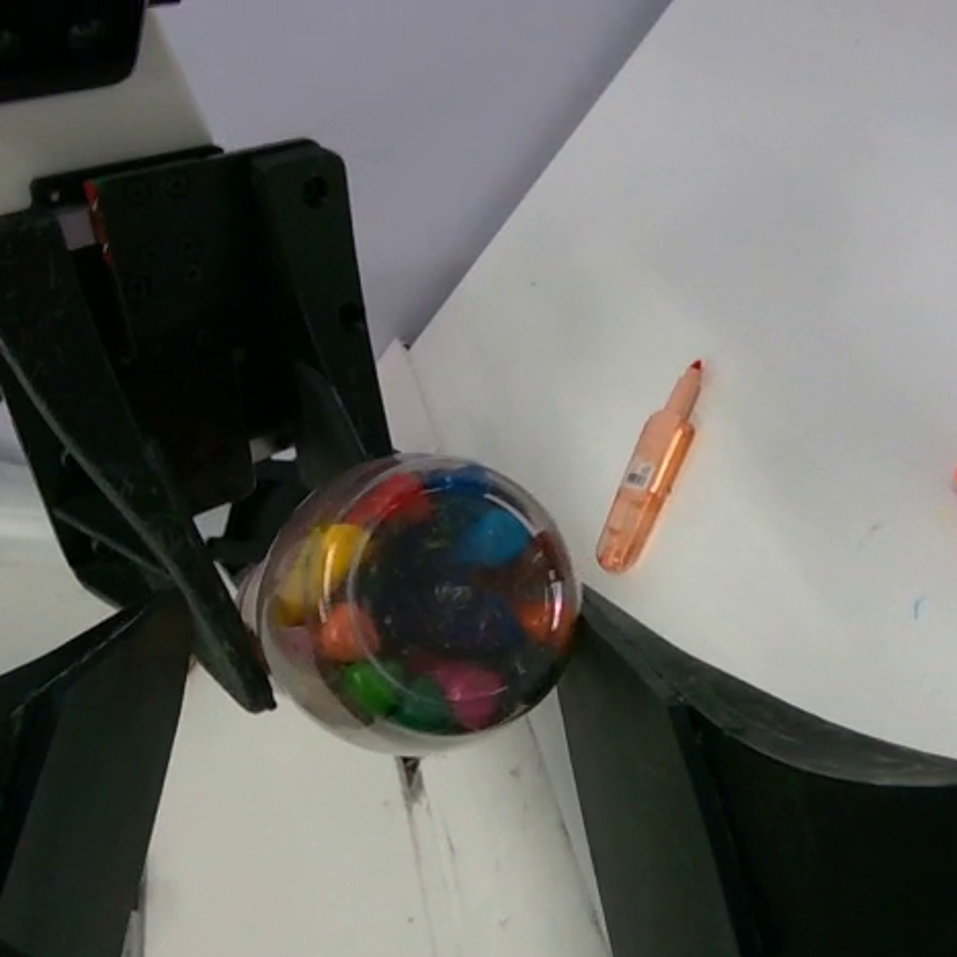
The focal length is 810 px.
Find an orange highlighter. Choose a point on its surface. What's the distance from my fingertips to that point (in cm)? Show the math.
Where the fingertips would meet: at (369, 602), depth ~ 14.9 cm
Orange highlighter: at (669, 431), depth ~ 39.9 cm
Forward = object depth - fingertip depth = 39.9 - 14.9 = 25.0 cm
Right of the fingertips ~ 13.9 cm
Down from the fingertips ~ -5.2 cm
Distance = sqrt(forward**2 + right**2 + down**2) = sqrt(25.0**2 + 13.9**2 + (-5.2)**2) = 29.1 cm
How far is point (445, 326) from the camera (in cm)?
67.0
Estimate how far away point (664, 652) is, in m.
0.105
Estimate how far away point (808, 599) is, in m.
0.320
